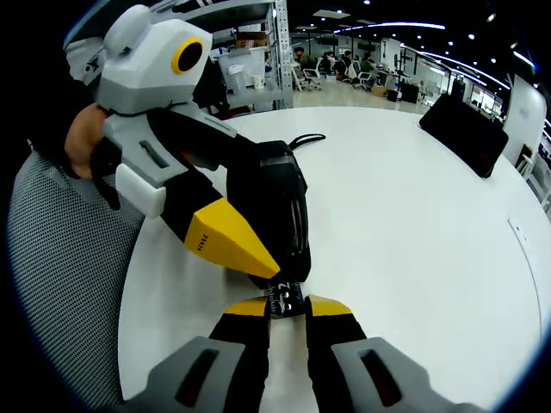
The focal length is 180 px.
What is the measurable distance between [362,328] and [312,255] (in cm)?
7.3

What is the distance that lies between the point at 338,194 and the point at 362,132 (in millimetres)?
190

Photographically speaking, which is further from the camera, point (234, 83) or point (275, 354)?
point (234, 83)

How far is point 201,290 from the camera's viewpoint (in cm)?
13.2

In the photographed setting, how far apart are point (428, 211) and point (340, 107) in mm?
356

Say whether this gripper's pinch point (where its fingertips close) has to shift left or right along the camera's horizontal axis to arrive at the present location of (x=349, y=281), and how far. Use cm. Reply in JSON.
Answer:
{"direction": "right", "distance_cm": 4.8}

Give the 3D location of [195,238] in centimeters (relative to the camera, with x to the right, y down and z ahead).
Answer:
(-4.0, 1.3, 7.6)

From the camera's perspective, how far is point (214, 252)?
8.0cm

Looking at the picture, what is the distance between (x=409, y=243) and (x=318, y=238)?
92 mm

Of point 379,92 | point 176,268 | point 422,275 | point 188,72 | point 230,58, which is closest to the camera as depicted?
point 188,72

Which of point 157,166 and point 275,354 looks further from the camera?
point 275,354

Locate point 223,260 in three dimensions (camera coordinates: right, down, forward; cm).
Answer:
(-2.8, 2.4, 8.2)

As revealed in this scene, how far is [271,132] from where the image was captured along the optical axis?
316mm

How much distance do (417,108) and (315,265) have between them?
4.66 meters

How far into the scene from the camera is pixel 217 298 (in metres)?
0.13

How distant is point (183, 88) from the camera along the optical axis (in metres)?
0.10

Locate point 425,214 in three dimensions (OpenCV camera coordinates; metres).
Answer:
(0.164, 0.005, 0.162)

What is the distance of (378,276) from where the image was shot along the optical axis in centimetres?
12.8

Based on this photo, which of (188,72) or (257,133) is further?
(257,133)

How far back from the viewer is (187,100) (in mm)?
122

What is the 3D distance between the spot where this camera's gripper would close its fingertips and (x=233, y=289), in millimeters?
43

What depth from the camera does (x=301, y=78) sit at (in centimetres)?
340.7

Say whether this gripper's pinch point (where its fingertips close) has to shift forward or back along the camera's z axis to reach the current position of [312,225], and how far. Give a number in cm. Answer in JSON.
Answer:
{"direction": "forward", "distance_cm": 4.3}

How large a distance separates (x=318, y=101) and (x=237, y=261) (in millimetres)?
3434

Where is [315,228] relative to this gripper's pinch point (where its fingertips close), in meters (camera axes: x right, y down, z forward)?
(0.026, -0.045, 0.041)

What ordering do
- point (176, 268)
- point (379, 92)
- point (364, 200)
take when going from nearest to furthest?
point (176, 268) < point (364, 200) < point (379, 92)

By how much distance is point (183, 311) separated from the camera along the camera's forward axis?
0.12 metres
